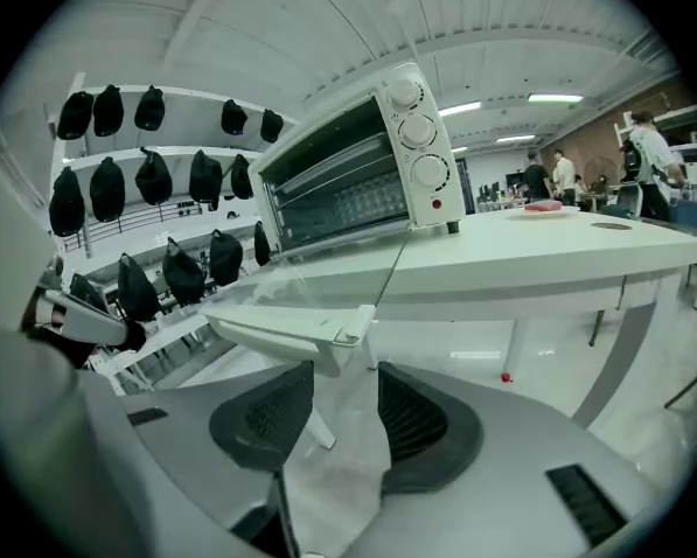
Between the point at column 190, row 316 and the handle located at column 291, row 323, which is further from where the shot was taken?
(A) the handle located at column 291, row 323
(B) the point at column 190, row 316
B
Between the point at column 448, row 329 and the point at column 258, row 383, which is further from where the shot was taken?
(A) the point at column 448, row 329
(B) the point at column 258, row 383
A
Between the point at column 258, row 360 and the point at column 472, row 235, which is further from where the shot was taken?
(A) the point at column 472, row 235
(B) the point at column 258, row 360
B
